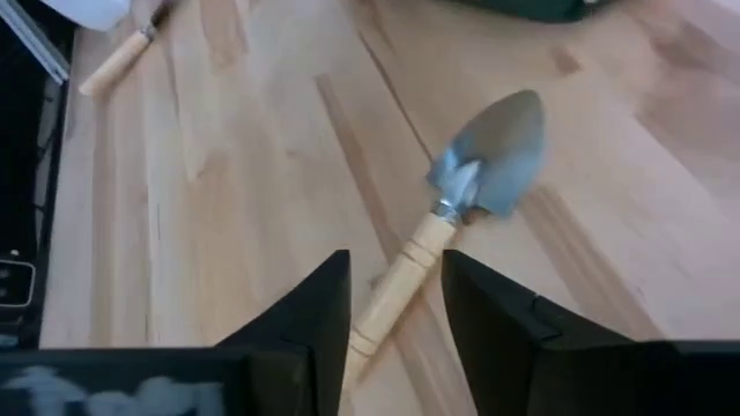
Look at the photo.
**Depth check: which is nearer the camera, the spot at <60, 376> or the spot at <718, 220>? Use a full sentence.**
Between the spot at <60, 376> and the spot at <718, 220>, the one that comes first in depth is the spot at <60, 376>.

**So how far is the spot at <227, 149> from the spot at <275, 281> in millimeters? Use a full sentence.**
The vector from the spot at <227, 149> to the spot at <275, 281> has a length of 121 millimeters.

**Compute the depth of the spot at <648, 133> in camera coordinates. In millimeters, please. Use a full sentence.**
Measured from the camera, the spot at <648, 133> is 158 millimeters away.

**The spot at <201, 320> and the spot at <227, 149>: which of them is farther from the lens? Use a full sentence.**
From the camera's viewpoint, the farther of the spot at <201, 320> and the spot at <227, 149> is the spot at <227, 149>.

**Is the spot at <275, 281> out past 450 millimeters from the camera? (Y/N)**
N.

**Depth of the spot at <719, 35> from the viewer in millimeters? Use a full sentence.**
Relative to the camera, the spot at <719, 35> sits at a depth of 158 millimeters.

